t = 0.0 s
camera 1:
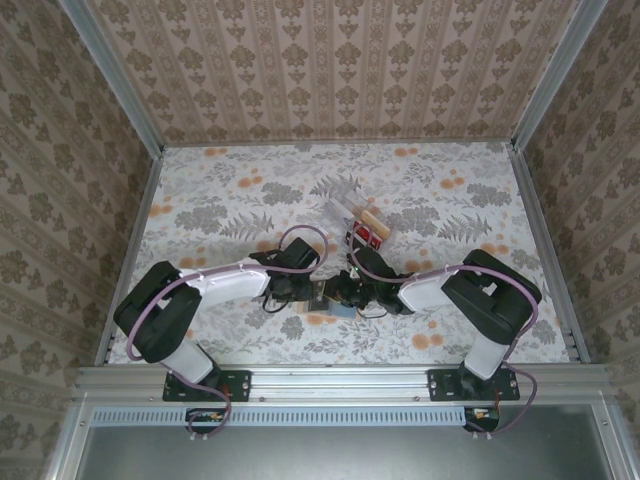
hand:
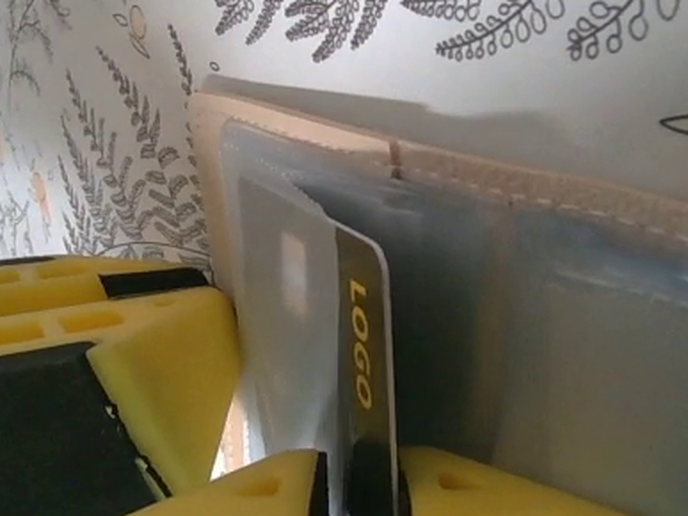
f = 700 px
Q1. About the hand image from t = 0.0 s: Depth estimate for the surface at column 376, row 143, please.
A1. About 9.6 centimeters.

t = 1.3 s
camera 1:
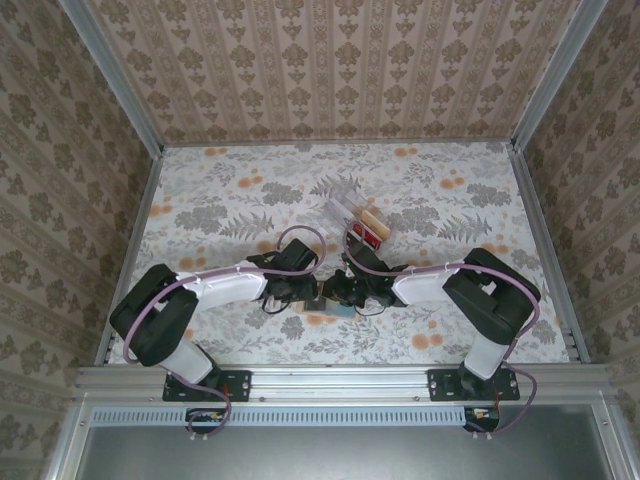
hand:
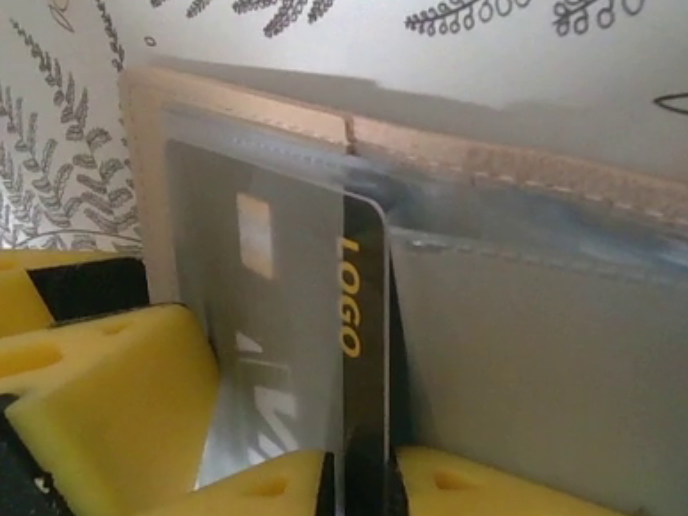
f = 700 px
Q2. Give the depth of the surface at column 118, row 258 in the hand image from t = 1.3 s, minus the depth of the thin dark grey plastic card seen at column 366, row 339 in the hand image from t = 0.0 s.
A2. 5.2 centimeters.

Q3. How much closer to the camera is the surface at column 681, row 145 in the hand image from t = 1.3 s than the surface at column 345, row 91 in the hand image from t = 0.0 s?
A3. 3.8 centimeters.

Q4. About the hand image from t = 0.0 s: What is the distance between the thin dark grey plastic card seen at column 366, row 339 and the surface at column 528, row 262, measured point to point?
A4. About 2.2 centimeters.

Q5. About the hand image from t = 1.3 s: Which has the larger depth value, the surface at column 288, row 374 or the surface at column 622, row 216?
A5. The surface at column 288, row 374.

